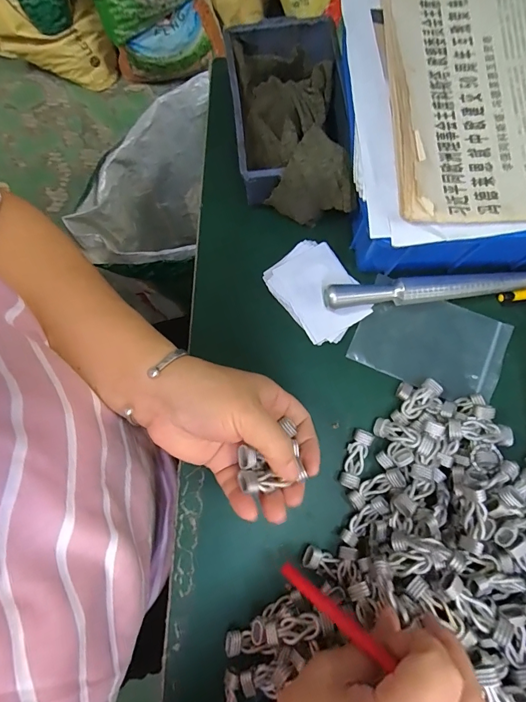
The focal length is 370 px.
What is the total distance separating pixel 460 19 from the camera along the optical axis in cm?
26.2

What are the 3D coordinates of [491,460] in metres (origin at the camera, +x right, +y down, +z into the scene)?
(0.165, 0.079, 0.271)

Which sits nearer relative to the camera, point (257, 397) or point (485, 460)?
point (257, 397)

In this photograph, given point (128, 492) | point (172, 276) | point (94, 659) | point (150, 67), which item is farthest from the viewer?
point (150, 67)

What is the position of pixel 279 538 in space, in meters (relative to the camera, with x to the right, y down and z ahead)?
(0.013, 0.150, 0.297)

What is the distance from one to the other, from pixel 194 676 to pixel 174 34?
1418 mm

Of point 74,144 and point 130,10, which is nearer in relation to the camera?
point 130,10

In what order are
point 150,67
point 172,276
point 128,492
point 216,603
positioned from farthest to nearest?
point 150,67, point 172,276, point 216,603, point 128,492

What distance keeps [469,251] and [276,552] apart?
280mm

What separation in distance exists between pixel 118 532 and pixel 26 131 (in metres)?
1.61

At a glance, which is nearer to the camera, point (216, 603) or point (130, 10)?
point (216, 603)

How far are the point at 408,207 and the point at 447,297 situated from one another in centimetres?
10.8

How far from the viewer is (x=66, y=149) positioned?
49.70 inches

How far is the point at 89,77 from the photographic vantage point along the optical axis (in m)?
1.28

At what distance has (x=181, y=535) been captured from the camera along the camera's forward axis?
11.50 inches

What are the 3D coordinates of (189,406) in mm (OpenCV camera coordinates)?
(-44, 33, 221)

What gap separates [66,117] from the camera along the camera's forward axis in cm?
132.9

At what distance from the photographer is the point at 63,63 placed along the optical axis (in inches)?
49.85

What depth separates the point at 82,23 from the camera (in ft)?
3.80

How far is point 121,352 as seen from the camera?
0.23 metres

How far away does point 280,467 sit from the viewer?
23.0 centimetres

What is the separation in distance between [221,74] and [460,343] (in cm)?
33.3

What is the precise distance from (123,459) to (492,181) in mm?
310
